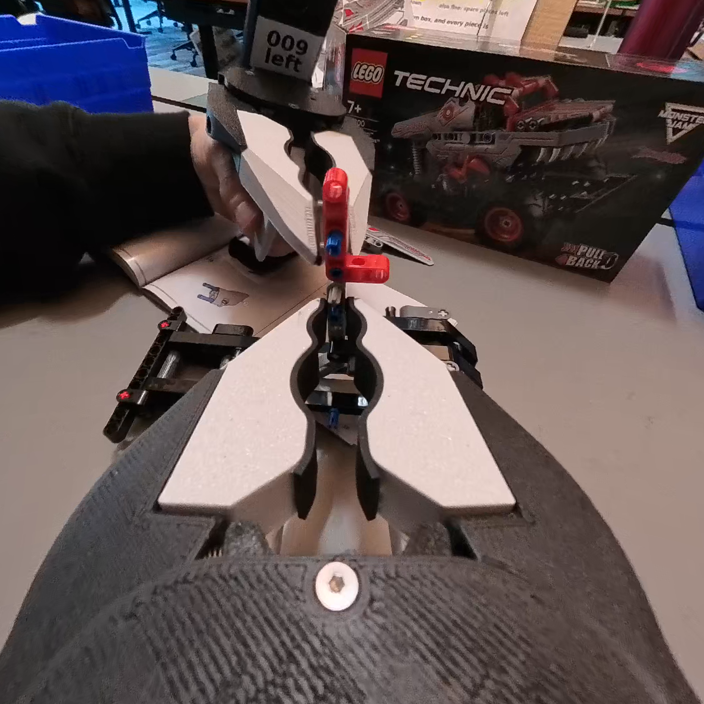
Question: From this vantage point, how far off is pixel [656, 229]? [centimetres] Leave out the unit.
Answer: 39.1

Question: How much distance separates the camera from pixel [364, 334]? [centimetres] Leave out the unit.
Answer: 10.8

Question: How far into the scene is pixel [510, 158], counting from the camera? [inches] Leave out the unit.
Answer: 11.1

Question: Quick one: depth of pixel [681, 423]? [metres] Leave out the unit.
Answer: 0.225

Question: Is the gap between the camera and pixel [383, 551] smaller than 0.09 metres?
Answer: No.

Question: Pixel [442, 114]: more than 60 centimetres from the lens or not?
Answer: No.

